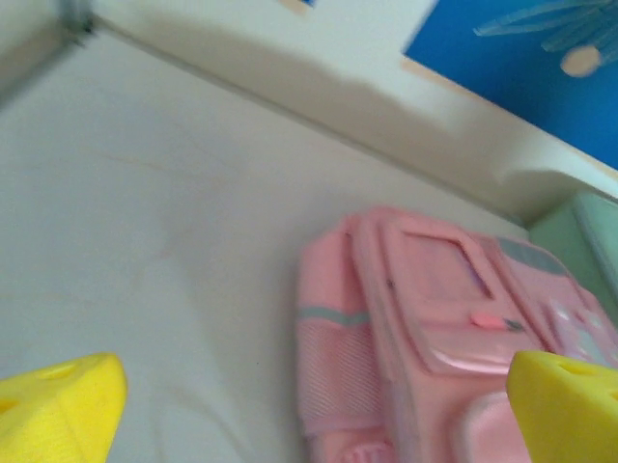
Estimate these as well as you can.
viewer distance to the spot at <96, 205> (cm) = 34
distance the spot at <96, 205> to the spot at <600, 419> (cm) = 37
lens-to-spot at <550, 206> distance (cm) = 60
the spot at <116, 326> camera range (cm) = 29
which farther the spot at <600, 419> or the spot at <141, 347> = spot at <141, 347>
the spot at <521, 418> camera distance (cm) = 9
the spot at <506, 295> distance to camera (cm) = 33
